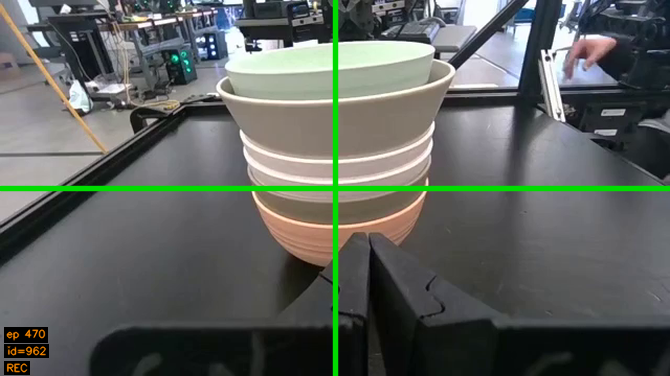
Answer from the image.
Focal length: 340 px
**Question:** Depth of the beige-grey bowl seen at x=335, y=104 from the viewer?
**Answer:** 17.5cm

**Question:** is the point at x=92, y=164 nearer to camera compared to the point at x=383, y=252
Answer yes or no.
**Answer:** No

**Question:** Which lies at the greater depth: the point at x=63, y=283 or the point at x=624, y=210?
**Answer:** The point at x=624, y=210

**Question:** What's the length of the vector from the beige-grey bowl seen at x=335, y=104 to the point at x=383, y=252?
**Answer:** 10.6cm

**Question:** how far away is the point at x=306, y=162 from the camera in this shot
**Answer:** 19.8cm

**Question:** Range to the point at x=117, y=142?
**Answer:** 318.7cm

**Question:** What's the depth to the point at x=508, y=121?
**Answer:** 61.7cm

